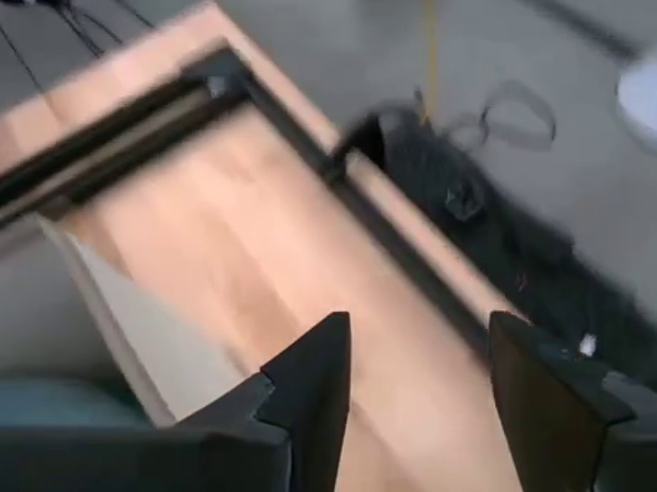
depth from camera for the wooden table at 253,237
43.5 cm
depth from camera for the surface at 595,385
6.5 cm
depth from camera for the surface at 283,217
43.9 cm
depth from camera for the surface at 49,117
55.1 cm
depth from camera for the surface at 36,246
22.5 cm
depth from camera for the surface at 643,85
142.2 cm
